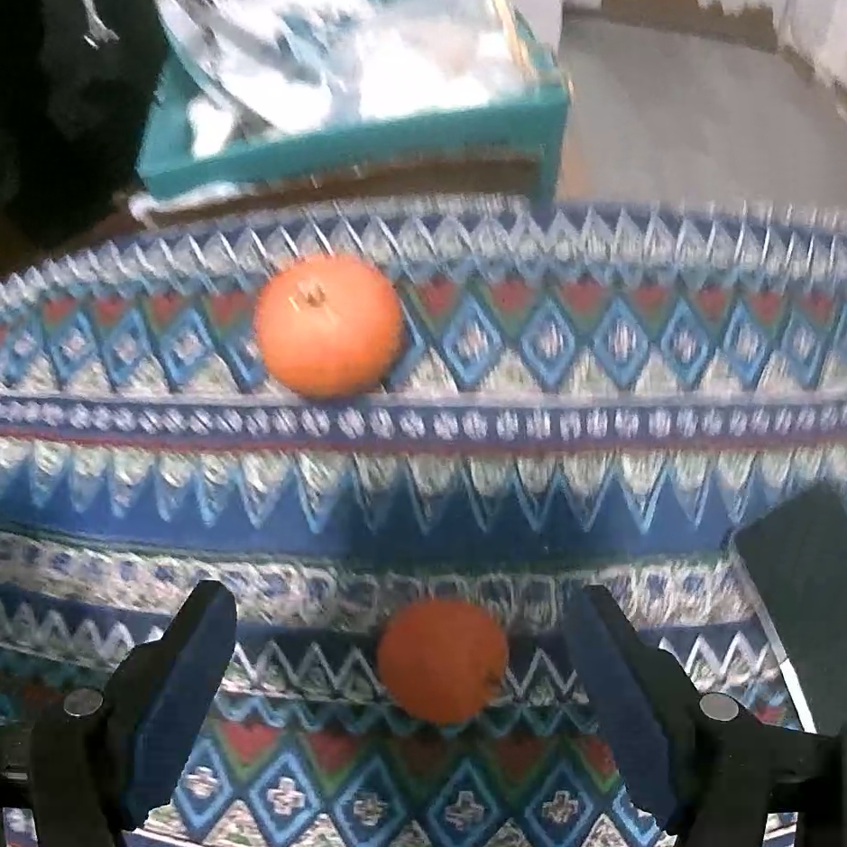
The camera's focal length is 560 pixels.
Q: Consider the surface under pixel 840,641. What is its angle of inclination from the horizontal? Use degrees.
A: 5
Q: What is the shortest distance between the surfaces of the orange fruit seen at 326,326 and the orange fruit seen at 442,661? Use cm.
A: 9.1
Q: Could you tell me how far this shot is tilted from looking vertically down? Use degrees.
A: 27
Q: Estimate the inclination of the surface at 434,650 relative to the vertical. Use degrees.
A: 77
